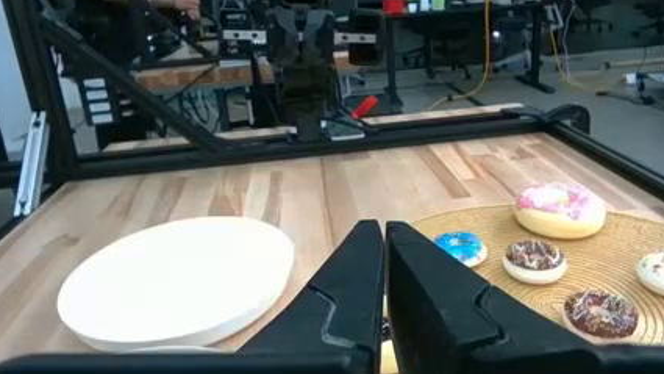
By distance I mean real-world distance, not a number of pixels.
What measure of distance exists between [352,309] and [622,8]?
5077 millimetres

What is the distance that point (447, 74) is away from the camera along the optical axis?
4788 millimetres

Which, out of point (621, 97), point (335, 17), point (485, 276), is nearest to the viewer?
point (485, 276)

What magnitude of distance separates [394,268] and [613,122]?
12.422 feet

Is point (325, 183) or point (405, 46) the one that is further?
point (405, 46)

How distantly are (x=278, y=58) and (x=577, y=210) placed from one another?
13.43 inches

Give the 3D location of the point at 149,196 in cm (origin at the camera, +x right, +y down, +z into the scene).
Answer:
(-23.9, 1.2, 67.1)

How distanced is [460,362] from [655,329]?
1.185ft

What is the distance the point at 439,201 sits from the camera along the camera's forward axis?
580 millimetres

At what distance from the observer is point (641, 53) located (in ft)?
14.29

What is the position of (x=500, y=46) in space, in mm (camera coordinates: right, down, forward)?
(1524, -1270, 4487)

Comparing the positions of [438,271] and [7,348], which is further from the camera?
[7,348]

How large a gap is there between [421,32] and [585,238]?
422.9 centimetres

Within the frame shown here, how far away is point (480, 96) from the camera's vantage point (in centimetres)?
411.9

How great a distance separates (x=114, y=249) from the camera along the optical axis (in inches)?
19.67

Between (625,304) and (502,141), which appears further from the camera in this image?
(502,141)

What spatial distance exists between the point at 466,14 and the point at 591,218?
4102 mm

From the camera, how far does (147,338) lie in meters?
0.37

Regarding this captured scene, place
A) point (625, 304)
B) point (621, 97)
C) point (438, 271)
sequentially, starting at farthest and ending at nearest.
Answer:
1. point (621, 97)
2. point (625, 304)
3. point (438, 271)

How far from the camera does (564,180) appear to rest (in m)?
0.60

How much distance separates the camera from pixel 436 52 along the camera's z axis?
4.50 m

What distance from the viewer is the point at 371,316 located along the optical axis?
66mm

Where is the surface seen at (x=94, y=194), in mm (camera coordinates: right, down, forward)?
(-321, 10, 695)
